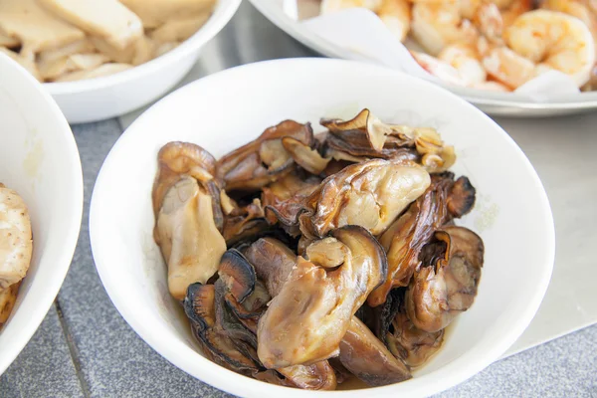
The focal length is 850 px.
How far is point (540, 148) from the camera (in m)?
0.426
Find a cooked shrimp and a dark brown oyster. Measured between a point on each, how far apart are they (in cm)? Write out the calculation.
Cooked shrimp: at (553, 43), depth ≈ 46.9 cm
Dark brown oyster: at (320, 300), depth ≈ 26.9 cm
Difference across the image ≈ 17.8 cm
Depth difference = 46.9 - 26.9 = 20.0 cm
Total distance = √(difference across the image² + depth difference²) = √(17.8² + 20.0²) = 26.8 cm
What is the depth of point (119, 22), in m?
0.386
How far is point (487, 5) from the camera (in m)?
0.493
